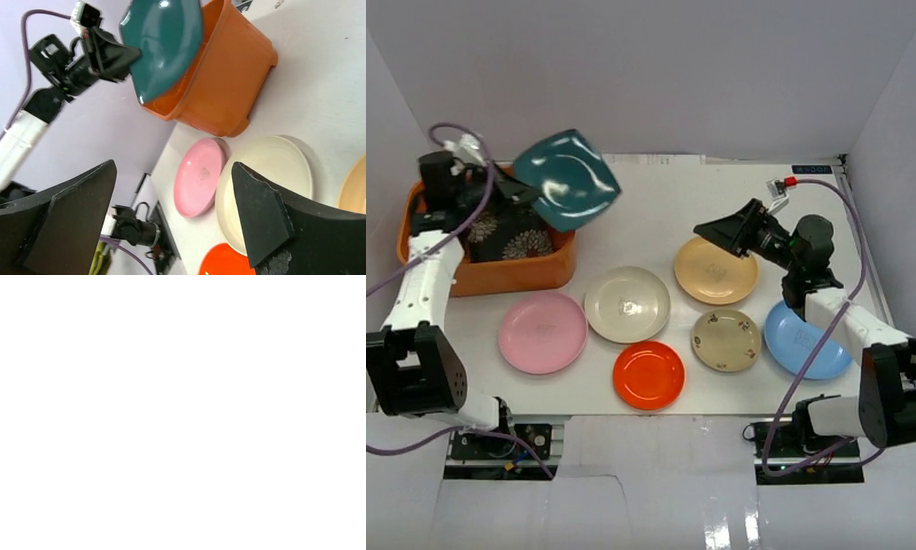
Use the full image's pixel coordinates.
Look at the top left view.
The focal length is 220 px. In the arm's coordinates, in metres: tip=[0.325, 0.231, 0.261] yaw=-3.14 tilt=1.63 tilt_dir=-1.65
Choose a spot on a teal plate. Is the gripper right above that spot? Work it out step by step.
Teal plate: pixel (163, 40)
Spot straight below the gripper: (361, 242)
Gap right in the image ≈ -0.028 m
Gap up in the image ≈ 0.258 m
Image right, in the arm's axes = (cos(yaw), sin(yaw)) = (cos(-3.14), sin(-3.14)) = (-1.000, -0.002)
Image up, in the arm's axes = (-sin(yaw), cos(yaw)) = (0.002, -1.000)
Move = gap right × image right + gap up × image up = -0.028 × (-1.000, -0.002) + 0.258 × (0.002, -1.000) = (0.029, -0.258) m
Target = tip + move = (0.325, 0.231) + (0.029, -0.258) = (0.354, -0.027) m
Distance to move = √(0.029² + (-0.258)²) = 0.260 m
Lined up (within 0.02 m)? 0.260 ≥ 0.02, so no
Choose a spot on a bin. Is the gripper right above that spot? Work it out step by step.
Bin: pixel (223, 97)
Spot straight below the gripper: (361, 242)
Gap right in the image ≈ -0.064 m
Gap up in the image ≈ 0.271 m
Image right, in the arm's axes = (cos(yaw), sin(yaw)) = (cos(-3.14), sin(-3.14)) = (-1.000, -0.002)
Image up, in the arm's axes = (-sin(yaw), cos(yaw)) = (0.002, -1.000)
Move = gap right × image right + gap up × image up = -0.064 × (-1.000, -0.002) + 0.271 × (0.002, -1.000) = (0.065, -0.271) m
Target = tip + move = (0.325, 0.231) + (0.065, -0.271) = (0.390, -0.040) m
Distance to move = √(0.065² + (-0.271)²) = 0.279 m
Lined up (within 0.02 m)? 0.279 ≥ 0.02, so no
